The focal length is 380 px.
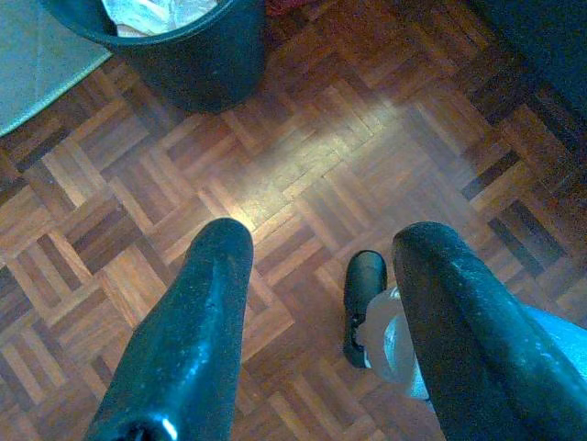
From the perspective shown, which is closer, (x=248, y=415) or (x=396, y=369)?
(x=396, y=369)

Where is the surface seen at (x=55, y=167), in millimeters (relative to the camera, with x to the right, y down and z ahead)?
(-459, -102, 718)

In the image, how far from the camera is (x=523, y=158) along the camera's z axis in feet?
2.15

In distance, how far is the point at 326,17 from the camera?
70.1 cm

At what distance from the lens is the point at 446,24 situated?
0.68 m

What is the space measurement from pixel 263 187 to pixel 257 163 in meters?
0.05

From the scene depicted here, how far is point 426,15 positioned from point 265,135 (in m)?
0.38

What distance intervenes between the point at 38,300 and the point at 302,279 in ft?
1.63

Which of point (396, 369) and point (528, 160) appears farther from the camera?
point (528, 160)

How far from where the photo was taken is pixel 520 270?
0.64m

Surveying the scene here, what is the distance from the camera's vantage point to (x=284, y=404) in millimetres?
642

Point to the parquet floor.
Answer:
[303, 156]

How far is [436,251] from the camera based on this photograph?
81mm

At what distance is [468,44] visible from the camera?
2.223 ft

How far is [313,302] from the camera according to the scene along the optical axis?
654 millimetres

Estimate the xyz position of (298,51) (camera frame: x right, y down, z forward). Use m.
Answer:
(0.014, -0.320, 0.699)

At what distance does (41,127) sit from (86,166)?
0.13 m

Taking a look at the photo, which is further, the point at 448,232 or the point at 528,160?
the point at 528,160
